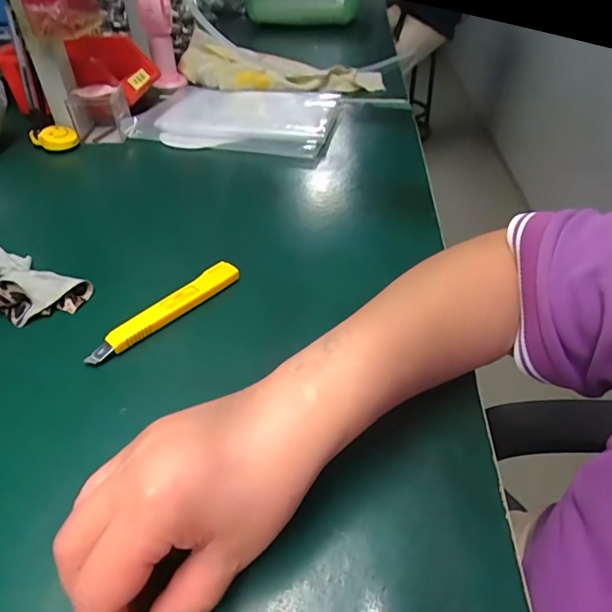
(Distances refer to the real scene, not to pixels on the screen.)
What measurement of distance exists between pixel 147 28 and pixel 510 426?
776 mm

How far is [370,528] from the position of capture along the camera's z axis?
0.756 feet

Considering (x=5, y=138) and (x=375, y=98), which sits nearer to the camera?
(x=5, y=138)

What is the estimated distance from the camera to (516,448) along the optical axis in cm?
42.5

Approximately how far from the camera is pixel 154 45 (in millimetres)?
736

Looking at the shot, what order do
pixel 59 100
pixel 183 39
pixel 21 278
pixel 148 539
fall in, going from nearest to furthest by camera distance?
pixel 148 539 < pixel 21 278 < pixel 59 100 < pixel 183 39

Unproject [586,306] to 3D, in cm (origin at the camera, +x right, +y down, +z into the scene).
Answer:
(15.0, 0.0, 24.4)

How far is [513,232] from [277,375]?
17.5cm

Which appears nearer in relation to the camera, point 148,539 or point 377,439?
point 148,539

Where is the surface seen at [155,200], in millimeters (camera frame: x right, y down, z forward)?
(-214, -149, 640)

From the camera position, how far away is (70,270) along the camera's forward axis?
2.238 ft

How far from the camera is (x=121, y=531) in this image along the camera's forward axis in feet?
0.551

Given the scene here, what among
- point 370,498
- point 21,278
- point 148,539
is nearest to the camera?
point 148,539

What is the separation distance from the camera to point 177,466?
17.8 centimetres

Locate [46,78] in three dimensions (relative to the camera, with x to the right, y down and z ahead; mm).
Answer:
(-316, -276, 548)

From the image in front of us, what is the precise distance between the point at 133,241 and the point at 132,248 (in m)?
0.014

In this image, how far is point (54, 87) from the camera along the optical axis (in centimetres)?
55.0

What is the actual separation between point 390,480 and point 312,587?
0.067 m

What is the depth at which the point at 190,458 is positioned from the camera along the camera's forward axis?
180 mm

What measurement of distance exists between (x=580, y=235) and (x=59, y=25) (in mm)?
544

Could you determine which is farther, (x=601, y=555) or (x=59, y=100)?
(x=59, y=100)

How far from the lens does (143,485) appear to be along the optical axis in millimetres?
173
